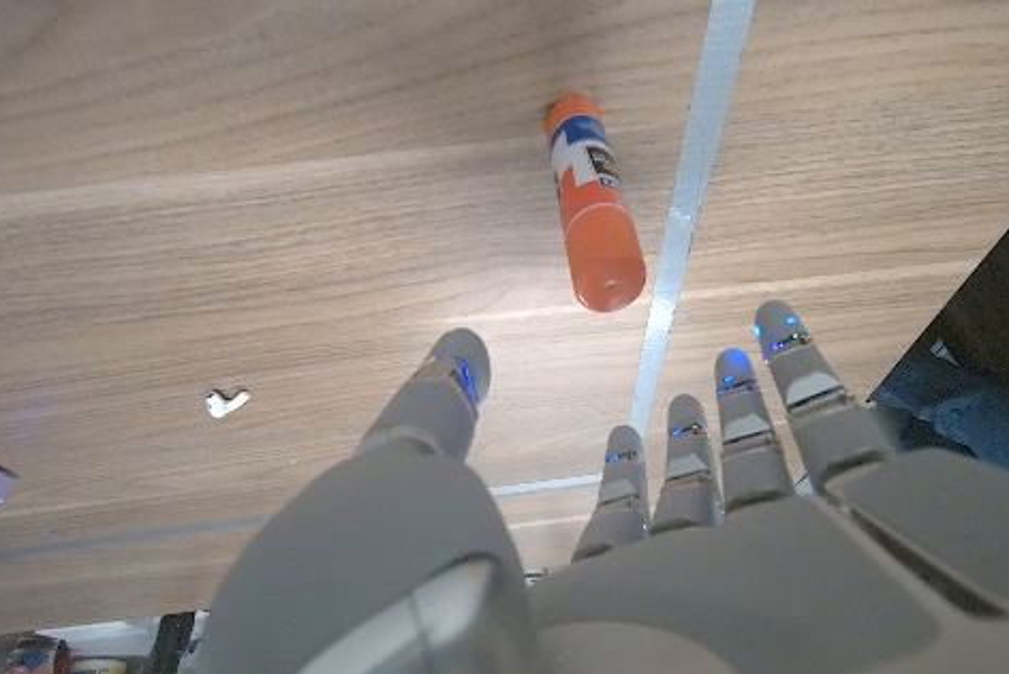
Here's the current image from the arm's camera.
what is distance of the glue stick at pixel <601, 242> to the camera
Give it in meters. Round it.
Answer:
0.17
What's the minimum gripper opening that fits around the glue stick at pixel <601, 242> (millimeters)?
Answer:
23
